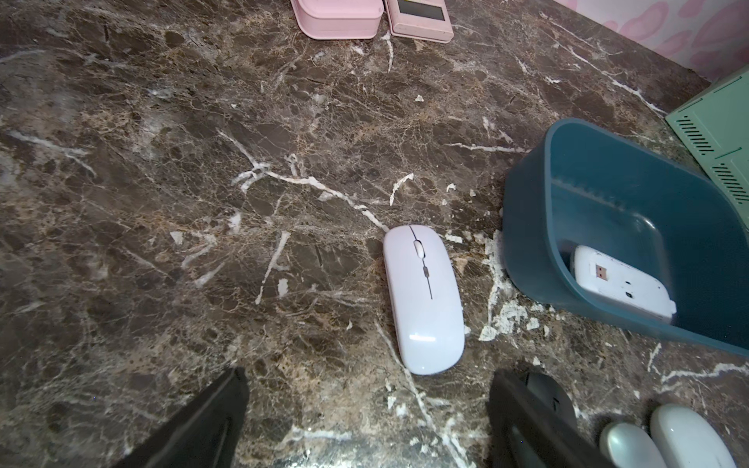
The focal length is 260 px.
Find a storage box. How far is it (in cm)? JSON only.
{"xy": [326, 18], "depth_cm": 25.5}
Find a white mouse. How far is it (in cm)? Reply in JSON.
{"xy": [425, 296], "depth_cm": 19.9}
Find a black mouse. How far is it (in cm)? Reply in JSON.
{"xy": [547, 390], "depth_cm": 21.0}
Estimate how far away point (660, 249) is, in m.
0.312
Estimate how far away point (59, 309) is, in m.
0.163
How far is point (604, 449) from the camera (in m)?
0.219
